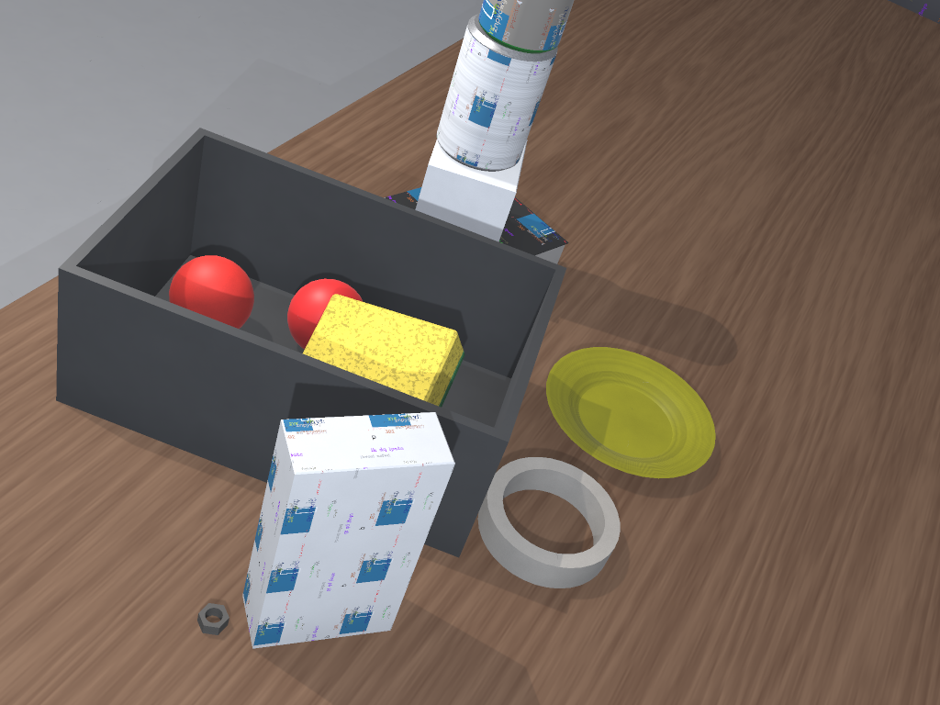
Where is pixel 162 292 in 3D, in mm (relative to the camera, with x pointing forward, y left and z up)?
(849, 243, 48)

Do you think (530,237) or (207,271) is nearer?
(207,271)

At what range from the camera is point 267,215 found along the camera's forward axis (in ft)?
2.773

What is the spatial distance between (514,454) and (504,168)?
242mm

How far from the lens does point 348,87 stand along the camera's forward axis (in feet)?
8.143

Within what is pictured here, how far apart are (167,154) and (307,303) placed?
142.9 centimetres

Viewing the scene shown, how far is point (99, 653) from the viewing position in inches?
24.39

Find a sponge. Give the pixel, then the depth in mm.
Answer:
(387, 348), 748 mm

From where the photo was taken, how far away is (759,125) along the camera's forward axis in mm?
1370

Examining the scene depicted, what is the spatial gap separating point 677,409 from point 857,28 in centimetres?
110.4

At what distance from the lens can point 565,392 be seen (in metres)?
0.876

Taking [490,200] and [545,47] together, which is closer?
[545,47]

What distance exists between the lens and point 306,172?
815 mm

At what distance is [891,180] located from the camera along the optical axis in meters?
1.355

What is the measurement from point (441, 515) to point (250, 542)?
0.126 meters

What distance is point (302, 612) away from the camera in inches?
24.99

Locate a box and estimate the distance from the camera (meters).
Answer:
[342,524], 0.584 meters

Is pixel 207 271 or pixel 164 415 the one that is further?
pixel 207 271

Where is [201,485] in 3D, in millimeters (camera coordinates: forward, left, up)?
(726, 182, -90)
